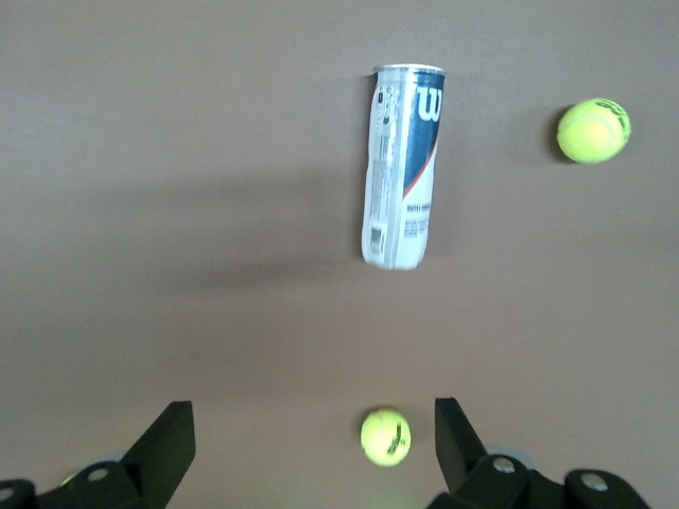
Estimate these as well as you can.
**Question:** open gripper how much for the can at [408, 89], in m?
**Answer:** 0.067 metres

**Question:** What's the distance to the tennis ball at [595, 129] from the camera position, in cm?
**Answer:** 41.5 centimetres

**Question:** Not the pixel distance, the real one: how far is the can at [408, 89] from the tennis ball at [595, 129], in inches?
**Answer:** 7.8 inches

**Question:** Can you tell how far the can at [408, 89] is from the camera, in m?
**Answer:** 0.392 metres

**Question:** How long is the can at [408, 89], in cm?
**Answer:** 20.5 centimetres

